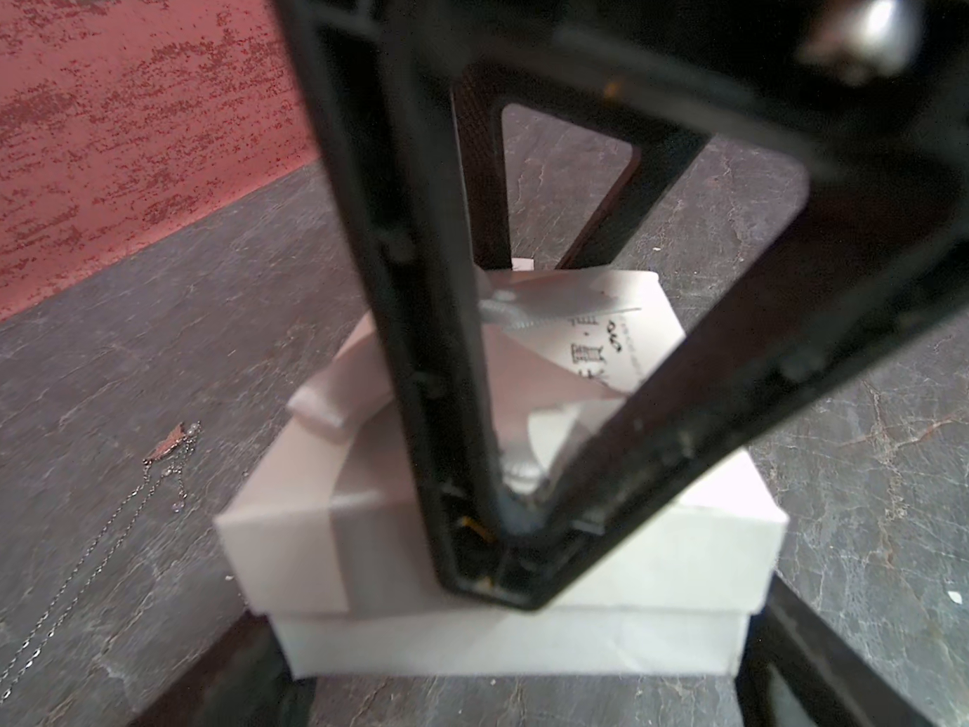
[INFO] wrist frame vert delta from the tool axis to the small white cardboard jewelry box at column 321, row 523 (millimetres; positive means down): -36
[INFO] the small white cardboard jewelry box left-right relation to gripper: left
